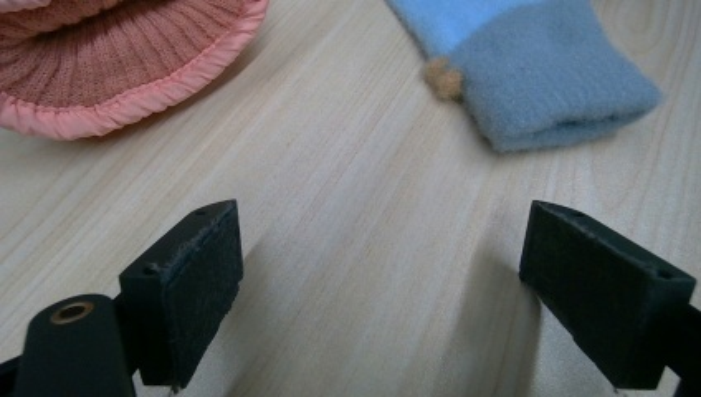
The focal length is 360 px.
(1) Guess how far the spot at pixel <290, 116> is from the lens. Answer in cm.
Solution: 13.1 cm.
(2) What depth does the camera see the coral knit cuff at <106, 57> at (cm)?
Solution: 11.3 cm.
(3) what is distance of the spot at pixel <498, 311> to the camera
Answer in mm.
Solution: 99 mm.
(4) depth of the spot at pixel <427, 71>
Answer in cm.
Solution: 13.8 cm.
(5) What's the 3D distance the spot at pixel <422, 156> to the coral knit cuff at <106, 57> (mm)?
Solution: 107 mm.
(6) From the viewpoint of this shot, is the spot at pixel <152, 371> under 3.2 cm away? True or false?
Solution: False.
